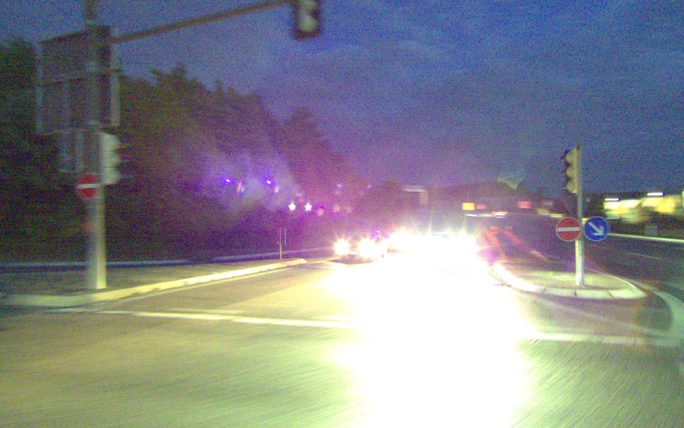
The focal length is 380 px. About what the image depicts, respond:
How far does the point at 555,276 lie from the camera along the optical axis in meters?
11.1

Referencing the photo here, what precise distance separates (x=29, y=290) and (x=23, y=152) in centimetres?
1987

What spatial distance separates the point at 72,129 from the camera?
9.49 m

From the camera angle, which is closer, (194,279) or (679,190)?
(194,279)

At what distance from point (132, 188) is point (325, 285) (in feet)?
66.2

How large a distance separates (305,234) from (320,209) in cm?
284

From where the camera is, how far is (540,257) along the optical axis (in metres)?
18.0

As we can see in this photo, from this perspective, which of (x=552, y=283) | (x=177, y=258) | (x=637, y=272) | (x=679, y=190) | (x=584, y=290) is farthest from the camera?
(x=679, y=190)

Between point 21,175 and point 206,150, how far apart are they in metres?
11.2

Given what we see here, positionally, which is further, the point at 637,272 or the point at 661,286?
the point at 637,272

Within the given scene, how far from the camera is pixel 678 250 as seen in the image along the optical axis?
62.2 ft

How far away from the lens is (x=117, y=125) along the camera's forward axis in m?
9.32

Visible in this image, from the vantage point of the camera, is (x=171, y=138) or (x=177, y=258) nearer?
(x=177, y=258)

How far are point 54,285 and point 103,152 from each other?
11.2 ft

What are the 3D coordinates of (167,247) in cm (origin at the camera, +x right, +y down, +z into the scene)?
(-1112, 202, 2457)

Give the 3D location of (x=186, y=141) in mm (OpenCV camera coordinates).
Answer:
(-10992, -4893, 27445)

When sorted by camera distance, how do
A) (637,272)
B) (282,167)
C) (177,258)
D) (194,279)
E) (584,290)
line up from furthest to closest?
1. (282,167)
2. (177,258)
3. (637,272)
4. (194,279)
5. (584,290)

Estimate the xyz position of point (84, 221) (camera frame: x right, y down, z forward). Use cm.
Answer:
(-1510, 40, 2286)

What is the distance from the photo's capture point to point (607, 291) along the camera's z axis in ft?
28.5

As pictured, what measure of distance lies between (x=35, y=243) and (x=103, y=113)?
1804cm

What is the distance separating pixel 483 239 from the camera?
3311 cm

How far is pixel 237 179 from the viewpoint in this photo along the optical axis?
29.3 meters

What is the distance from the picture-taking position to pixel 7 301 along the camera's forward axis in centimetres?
824
